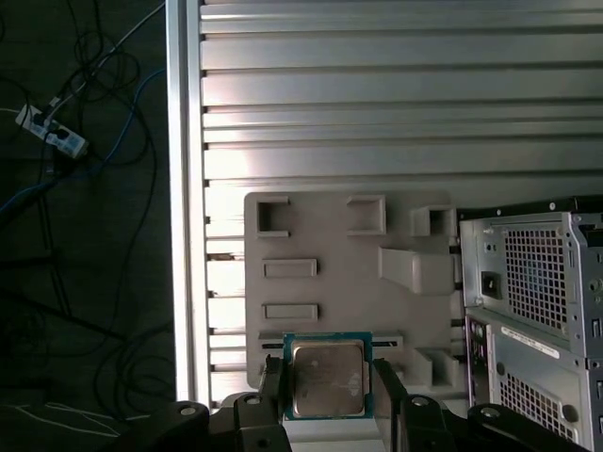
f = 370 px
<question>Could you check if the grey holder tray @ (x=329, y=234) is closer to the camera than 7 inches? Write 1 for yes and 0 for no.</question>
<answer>0</answer>
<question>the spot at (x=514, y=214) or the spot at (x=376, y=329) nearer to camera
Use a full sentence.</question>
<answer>From the camera's viewpoint, the closer of the spot at (x=514, y=214) and the spot at (x=376, y=329) is the spot at (x=514, y=214).</answer>
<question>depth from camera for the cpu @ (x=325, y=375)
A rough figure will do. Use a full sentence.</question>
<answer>Judging by eye, the cpu @ (x=325, y=375) is 6 inches from the camera.</answer>
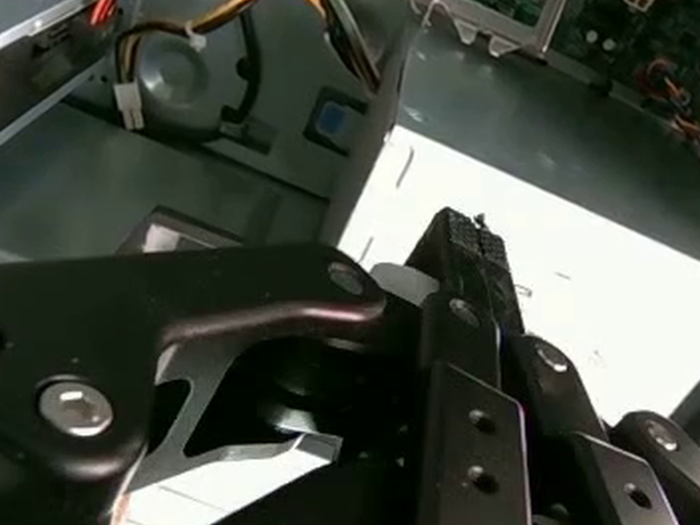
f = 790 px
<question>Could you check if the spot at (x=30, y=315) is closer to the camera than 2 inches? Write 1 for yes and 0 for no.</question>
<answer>0</answer>
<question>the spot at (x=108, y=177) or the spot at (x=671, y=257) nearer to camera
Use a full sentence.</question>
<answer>From the camera's viewpoint, the closer of the spot at (x=108, y=177) and the spot at (x=671, y=257) is the spot at (x=671, y=257).</answer>
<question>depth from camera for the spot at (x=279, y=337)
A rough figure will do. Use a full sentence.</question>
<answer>Judging by eye, the spot at (x=279, y=337) is 4 inches from the camera.</answer>
